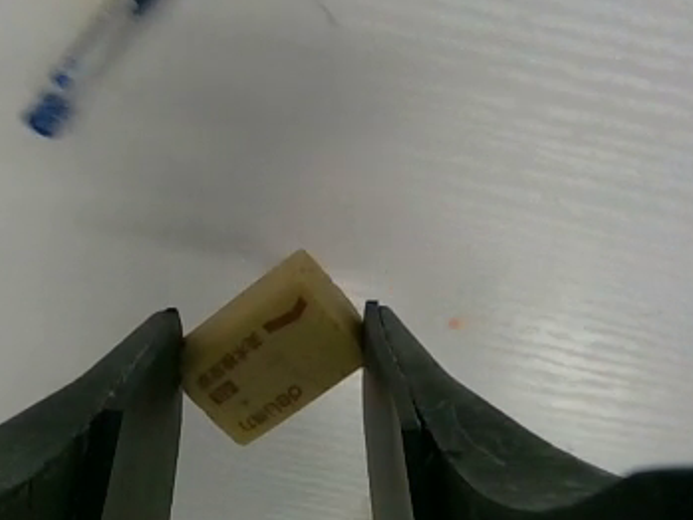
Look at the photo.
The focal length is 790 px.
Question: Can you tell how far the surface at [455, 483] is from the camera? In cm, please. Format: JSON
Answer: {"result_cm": 7.0}

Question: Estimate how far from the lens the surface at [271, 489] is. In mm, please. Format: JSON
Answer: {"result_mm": 204}

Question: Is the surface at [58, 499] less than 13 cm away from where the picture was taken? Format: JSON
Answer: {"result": true}

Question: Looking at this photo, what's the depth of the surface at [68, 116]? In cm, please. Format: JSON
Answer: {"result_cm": 17.0}

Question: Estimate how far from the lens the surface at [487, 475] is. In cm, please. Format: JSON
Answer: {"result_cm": 7.3}

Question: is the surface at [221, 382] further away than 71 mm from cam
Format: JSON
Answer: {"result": true}

